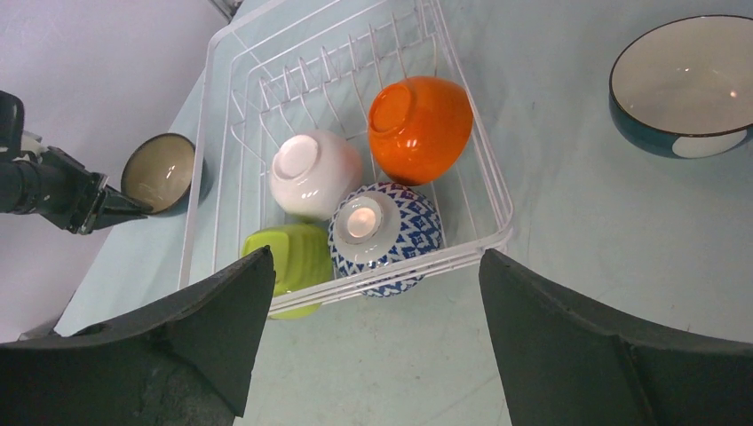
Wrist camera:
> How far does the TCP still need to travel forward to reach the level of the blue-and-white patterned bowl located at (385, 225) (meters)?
0.120
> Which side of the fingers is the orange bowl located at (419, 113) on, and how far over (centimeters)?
right by 3.8
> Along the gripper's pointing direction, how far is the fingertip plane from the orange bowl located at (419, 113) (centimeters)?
20.8
